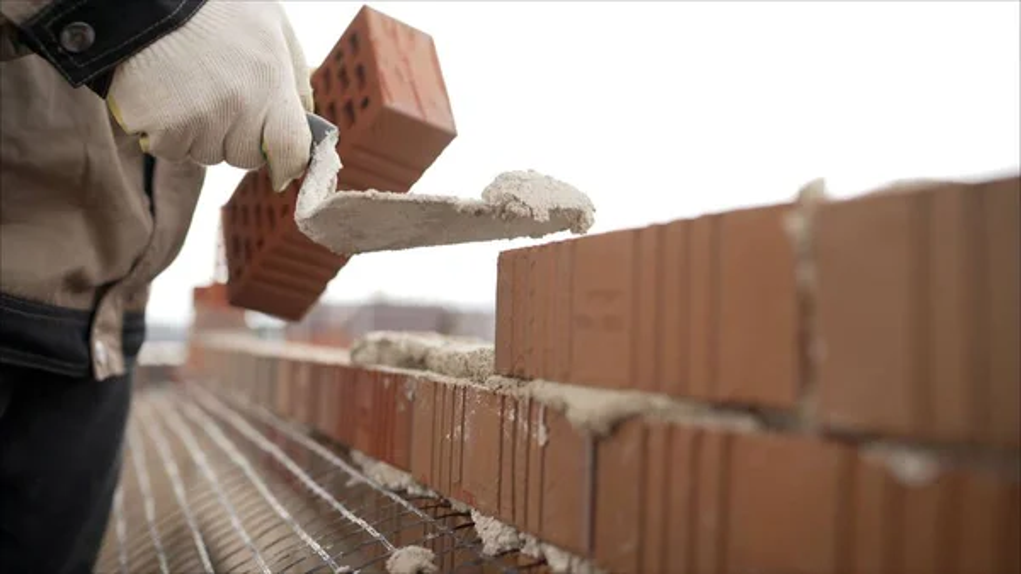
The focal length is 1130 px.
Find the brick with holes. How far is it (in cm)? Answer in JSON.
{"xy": [273, 252], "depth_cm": 79.1}
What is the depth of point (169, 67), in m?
0.576
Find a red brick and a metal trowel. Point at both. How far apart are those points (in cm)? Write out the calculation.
Red brick: pixel (868, 312), depth ≈ 42.5 cm
Metal trowel: pixel (427, 213), depth ≈ 60.1 cm
Gap in the image plane ≈ 18.5 cm
Depth gap = 60.1 - 42.5 = 17.6 cm
Straight-line distance = √(gap in the image plane² + depth gap²) = √(18.5² + 17.6²) = 25.5 cm
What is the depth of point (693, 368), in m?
0.471
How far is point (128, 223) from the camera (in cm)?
73.6
